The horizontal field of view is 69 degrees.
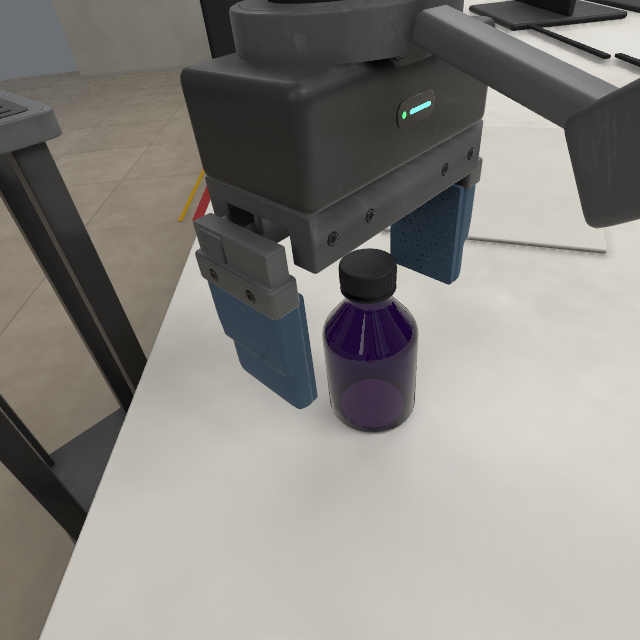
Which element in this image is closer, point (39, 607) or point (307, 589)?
point (307, 589)

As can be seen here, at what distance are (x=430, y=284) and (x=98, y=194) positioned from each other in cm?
268.8

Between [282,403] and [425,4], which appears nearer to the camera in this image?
[425,4]

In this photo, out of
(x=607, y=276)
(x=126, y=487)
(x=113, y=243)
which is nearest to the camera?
(x=126, y=487)

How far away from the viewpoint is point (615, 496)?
21.1 centimetres

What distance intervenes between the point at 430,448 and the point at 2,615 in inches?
43.95

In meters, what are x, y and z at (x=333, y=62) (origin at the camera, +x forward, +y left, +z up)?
(0.120, -0.004, 0.067)

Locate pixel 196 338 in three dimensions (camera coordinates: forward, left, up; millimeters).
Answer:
(325, 87, -13)

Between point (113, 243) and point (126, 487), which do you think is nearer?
point (126, 487)

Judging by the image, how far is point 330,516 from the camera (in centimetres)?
21.6

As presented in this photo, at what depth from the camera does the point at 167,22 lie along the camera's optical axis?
491.2cm

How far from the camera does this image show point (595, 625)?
0.174m

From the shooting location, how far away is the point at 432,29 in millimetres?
112

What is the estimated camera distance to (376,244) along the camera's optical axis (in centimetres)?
39.9

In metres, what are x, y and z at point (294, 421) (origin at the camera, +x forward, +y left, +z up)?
(0.261, 0.014, -0.057)

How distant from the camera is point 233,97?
0.408 ft

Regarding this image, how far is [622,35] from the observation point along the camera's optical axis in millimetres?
925

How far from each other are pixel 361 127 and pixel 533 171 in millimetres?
413

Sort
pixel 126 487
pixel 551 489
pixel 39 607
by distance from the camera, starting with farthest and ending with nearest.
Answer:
pixel 39 607
pixel 126 487
pixel 551 489

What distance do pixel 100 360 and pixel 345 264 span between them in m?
0.527

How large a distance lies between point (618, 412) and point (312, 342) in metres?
0.179

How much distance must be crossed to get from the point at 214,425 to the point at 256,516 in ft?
0.207

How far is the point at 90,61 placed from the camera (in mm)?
5136
